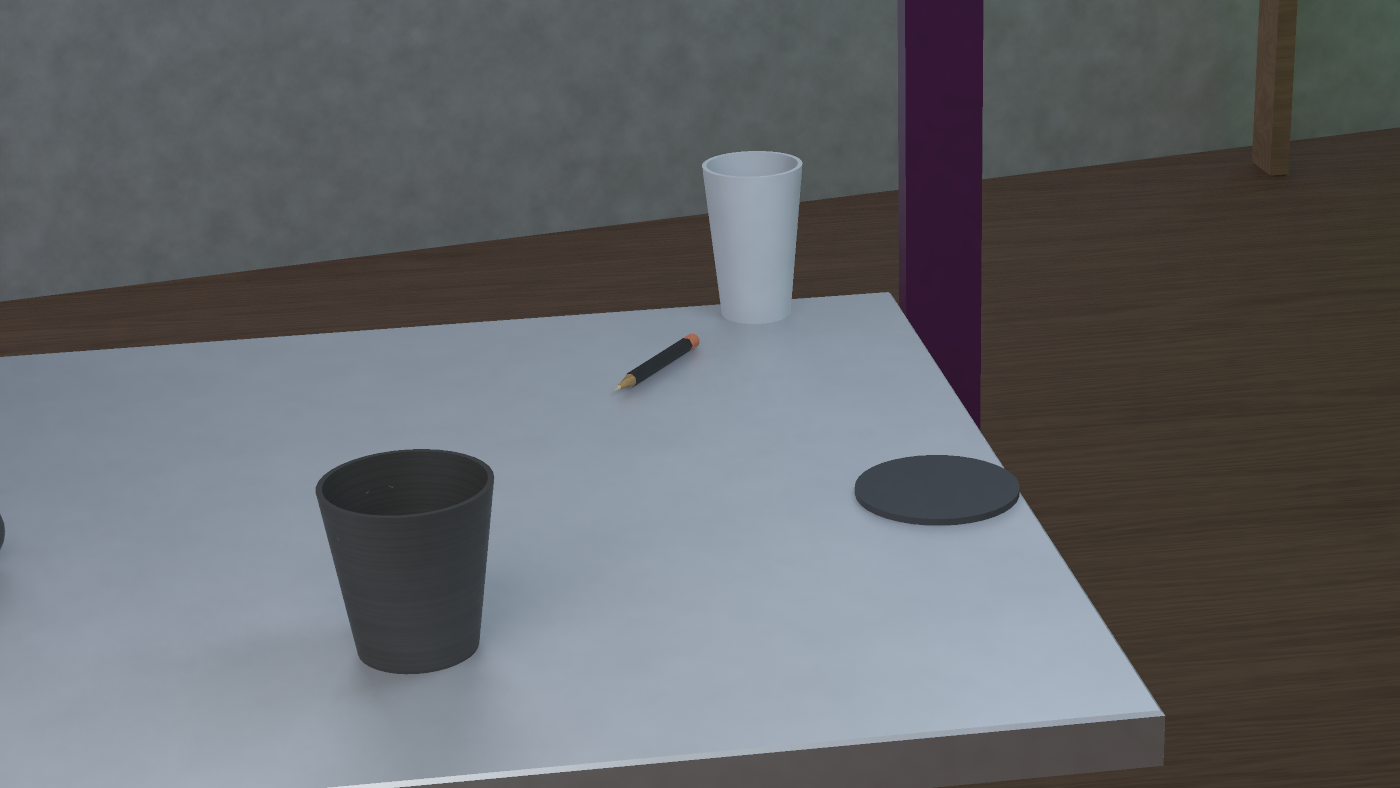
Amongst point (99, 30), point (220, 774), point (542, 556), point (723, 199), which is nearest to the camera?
point (220, 774)

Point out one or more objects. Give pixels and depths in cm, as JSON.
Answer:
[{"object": "coaster", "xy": [937, 490], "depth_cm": 137.0}, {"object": "cup", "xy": [412, 557], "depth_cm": 115.9}]

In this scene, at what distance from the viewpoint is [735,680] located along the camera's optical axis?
1.173 meters

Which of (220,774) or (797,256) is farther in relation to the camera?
(797,256)

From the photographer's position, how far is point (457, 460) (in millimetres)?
1219

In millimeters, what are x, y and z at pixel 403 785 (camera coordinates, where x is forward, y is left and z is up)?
(1093, 132, -174)

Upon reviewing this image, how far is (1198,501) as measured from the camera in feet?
10.464

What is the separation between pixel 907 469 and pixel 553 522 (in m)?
0.205

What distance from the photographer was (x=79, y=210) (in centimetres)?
413.1

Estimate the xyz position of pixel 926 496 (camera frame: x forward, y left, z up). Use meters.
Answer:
(1.362, -0.125, -0.057)

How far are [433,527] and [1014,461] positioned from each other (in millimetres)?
2251

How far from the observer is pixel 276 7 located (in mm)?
4121

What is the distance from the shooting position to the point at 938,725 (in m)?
1.125

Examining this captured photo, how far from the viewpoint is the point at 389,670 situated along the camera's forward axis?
1192mm

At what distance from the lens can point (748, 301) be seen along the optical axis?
165.0cm

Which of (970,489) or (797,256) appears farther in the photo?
(797,256)

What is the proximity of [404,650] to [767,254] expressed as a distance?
1.753ft

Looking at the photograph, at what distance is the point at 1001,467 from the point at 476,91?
2986 mm
